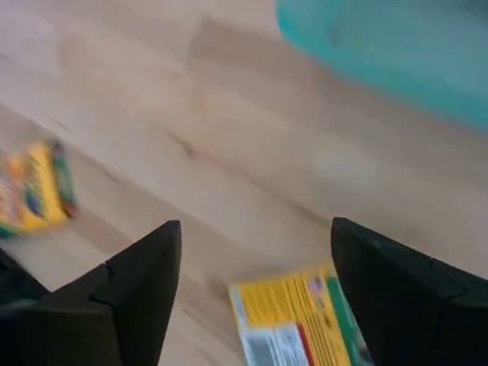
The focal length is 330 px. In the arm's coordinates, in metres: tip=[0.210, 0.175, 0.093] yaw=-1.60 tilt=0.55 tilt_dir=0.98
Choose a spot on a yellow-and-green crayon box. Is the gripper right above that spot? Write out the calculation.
Yellow-and-green crayon box: at (27, 183)
Going straight down, the gripper lands at: (326, 201)
Error right in the picture ≈ -0.265 m
Error up in the picture ≈ 0.001 m
Picture right, in the arm's axes = (cos(yaw), sin(yaw)) = (cos(-1.60), sin(-1.60)) = (-0.029, -1.000)
Picture up, in the arm's axes = (-sin(yaw), cos(yaw)) = (1.000, -0.029)
Move = error right * picture right + error up * picture up = -0.265 * (-0.029, -1.000) + 0.001 * (1.000, -0.029) = (0.009, 0.265) m
Goal = tip + move = (0.210, 0.175) + (0.009, 0.265) = (0.219, 0.440) m
Length of the move = sqrt(0.009^2 + 0.265^2) = 0.265 m
Lined up (within 0.02 m)? 0.265 >= 0.02, so no
